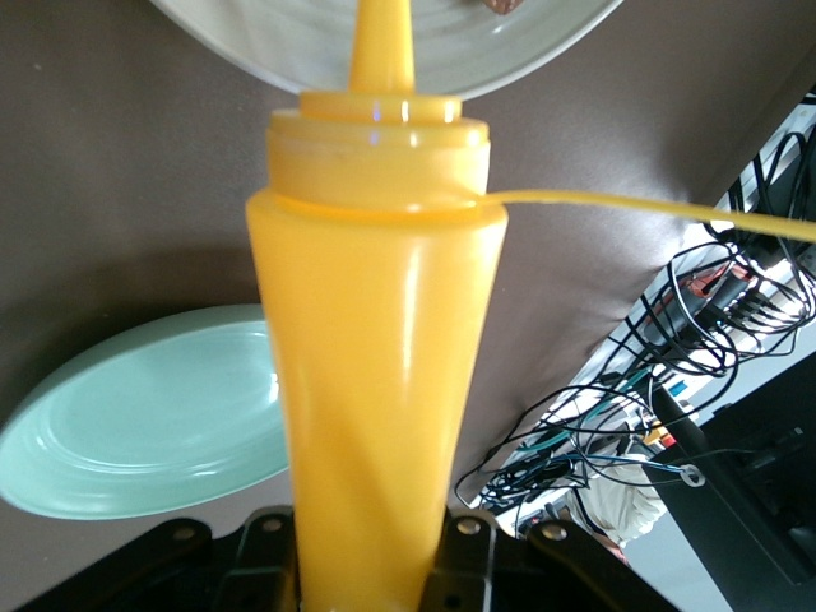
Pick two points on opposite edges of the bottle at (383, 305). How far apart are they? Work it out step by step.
Physical span: about 4.0 cm
Edges: (268, 323), (491, 290)
Span in pixels = sqrt((491 - 268)^2 + (323 - 290)^2) = 225 px
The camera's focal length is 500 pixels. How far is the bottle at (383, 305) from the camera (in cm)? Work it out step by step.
Distance from the camera = focal length * physical span / span in pixels = 500 * 4.0 / 225 = 8.9 cm
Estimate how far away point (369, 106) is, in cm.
7.2
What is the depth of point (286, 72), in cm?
14.6
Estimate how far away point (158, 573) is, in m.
0.102
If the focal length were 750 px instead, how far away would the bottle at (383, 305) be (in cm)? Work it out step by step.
Distance from the camera = focal length * physical span / span in pixels = 750 * 4.0 / 225 = 13.3 cm
